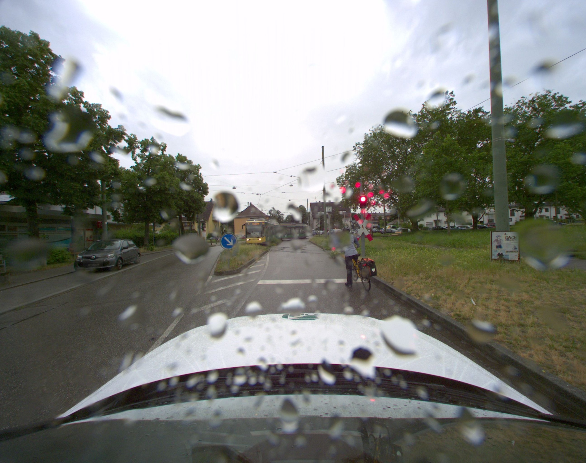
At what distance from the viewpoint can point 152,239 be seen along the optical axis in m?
30.6

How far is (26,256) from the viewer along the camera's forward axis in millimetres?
12277

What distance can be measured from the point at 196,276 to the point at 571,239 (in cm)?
1744

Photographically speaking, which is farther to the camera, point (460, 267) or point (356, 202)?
point (356, 202)

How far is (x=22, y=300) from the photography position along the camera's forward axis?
609cm

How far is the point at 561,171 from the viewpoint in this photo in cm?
2202

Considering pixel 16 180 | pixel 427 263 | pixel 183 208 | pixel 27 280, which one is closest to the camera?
pixel 427 263

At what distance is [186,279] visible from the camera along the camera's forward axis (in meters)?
8.01

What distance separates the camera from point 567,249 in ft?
32.8

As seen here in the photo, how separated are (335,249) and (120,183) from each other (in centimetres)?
2139

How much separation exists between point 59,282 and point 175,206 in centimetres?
1914

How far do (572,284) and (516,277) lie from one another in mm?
879

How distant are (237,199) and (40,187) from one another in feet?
42.7

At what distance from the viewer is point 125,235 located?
85.0 ft

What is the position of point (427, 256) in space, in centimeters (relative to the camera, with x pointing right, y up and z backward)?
(421, -84, -711)

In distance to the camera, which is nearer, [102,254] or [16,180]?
[102,254]

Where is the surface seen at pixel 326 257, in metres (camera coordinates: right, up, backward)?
(1.62, -1.48, -12.18)

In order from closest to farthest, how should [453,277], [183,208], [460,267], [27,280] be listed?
1. [453,277]
2. [460,267]
3. [27,280]
4. [183,208]

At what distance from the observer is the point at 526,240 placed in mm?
13506

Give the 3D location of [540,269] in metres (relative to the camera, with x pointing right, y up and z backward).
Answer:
(6.47, -1.03, -5.83)

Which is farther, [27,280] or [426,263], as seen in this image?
[27,280]

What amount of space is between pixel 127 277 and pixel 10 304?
10.8ft

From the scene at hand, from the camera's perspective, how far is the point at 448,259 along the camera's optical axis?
6619mm
